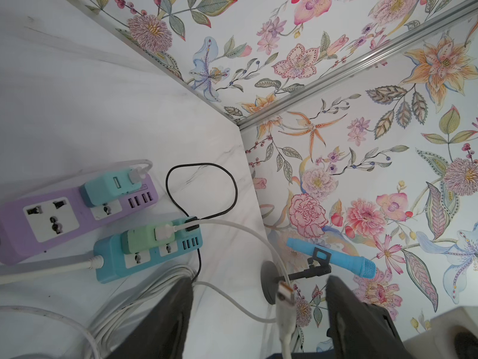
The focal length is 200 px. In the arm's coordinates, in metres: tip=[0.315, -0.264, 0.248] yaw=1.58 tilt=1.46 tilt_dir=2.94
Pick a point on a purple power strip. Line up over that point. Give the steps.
Purple power strip: at (27, 226)
Going straight down, the gripper lands at: (13, 347)
Offset right in the image ≈ -0.056 m (as if seen from straight overhead; perspective puts the point's pixel right of the landing spot)
Offset up in the image ≈ 0.068 m
Image right, in the arm's axes = (cos(yaw), sin(yaw)) = (cos(1.58), sin(1.58)) = (-0.009, 1.000)
Image up, in the arm's axes = (-sin(yaw), cos(yaw)) = (-1.000, -0.009)
Move = offset right × image right + offset up × image up = -0.056 × (-0.009, 1.000) + 0.068 × (-1.000, -0.009) = (-0.067, -0.057) m
New position = tip + move = (0.315, -0.264) + (-0.067, -0.057) = (0.248, -0.321) m
Length of the move = √((-0.067)² + (-0.057)²) = 0.088 m
Lined up before the move (within 0.02 m)? 0.088 ≥ 0.02, so no
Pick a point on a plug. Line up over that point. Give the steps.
Plug: at (102, 190)
Going straight down, the gripper lands at: (13, 347)
Offset right in the image ≈ -0.036 m (as if seen from straight overhead; perspective puts the point's pixel right of the landing spot)
Offset up in the image ≈ 0.110 m
Image right, in the arm's axes = (cos(yaw), sin(yaw)) = (cos(1.58), sin(1.58)) = (-0.009, 1.000)
Image up, in the arm's axes = (-sin(yaw), cos(yaw)) = (-1.000, -0.009)
Move = offset right × image right + offset up × image up = -0.036 × (-0.009, 1.000) + 0.110 × (-1.000, -0.009) = (-0.110, -0.037) m
New position = tip + move = (0.315, -0.264) + (-0.110, -0.037) = (0.205, -0.301) m
Length of the move = √((-0.110)² + (-0.037)²) = 0.116 m
Lined up before the move (within 0.02 m)? 0.116 ≥ 0.02, so no
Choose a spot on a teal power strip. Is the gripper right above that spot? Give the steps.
Teal power strip: at (122, 264)
Going straight down, the gripper lands at: (13, 347)
Offset right in the image ≈ 0.036 m
Offset up in the image ≈ 0.075 m
Image right, in the arm's axes = (cos(yaw), sin(yaw)) = (cos(1.58), sin(1.58)) = (-0.009, 1.000)
Image up, in the arm's axes = (-sin(yaw), cos(yaw)) = (-1.000, -0.009)
Move = offset right × image right + offset up × image up = 0.036 × (-0.009, 1.000) + 0.075 × (-1.000, -0.009) = (-0.075, 0.035) m
New position = tip + move = (0.315, -0.264) + (-0.075, 0.035) = (0.240, -0.229) m
Length of the move = √((-0.075)² + 0.035²) = 0.083 m
Lined up (within 0.02 m)? 0.083 ≥ 0.02, so no
